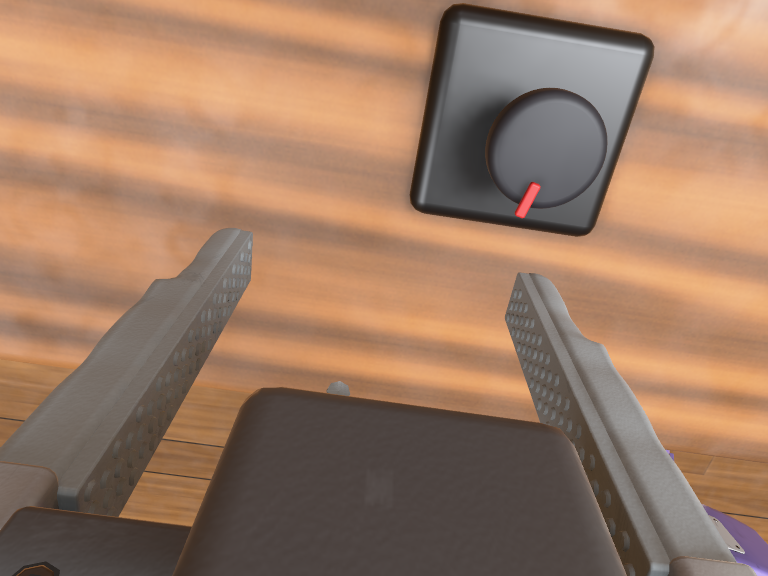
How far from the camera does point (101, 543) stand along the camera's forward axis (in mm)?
57

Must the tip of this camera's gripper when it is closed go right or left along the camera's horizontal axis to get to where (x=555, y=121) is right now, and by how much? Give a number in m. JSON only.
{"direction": "right", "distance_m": 0.062}

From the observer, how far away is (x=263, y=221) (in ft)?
0.869

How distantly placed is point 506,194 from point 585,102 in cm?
4.2

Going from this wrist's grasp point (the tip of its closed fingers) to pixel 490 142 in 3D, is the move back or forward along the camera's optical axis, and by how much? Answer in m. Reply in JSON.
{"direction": "forward", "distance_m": 0.032}

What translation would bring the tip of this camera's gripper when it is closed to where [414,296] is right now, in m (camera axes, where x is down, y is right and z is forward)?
(0.008, 0.016, 0.113)

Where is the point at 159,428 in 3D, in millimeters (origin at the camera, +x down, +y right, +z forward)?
(27, -43, 104)

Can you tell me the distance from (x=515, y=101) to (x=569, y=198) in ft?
0.138

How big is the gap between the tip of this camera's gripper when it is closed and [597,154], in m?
0.096

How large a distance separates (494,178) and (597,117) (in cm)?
4.1

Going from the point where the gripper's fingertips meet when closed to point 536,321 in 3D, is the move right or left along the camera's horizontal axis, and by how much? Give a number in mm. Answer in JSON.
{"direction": "right", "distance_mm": 41}

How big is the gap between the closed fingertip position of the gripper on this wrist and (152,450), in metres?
0.087

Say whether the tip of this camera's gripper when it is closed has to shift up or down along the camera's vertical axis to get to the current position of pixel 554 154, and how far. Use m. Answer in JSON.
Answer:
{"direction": "up", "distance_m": 0.045}

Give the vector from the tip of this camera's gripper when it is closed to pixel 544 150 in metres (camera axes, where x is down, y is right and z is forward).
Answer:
(-0.047, 0.059, 0.030)

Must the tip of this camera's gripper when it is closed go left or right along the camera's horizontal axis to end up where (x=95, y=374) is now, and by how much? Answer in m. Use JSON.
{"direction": "left", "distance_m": 0.050}

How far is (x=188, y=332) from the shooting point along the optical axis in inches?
4.47

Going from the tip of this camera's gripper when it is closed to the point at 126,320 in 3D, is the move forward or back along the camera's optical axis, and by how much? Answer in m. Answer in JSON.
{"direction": "back", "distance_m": 0.058}

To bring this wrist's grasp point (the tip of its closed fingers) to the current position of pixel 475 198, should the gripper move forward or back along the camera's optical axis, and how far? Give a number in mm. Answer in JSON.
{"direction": "forward", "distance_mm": 79}

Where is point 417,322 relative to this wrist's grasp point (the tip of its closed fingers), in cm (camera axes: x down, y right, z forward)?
(2.2, 1.8, 12.0)

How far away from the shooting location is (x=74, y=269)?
279mm
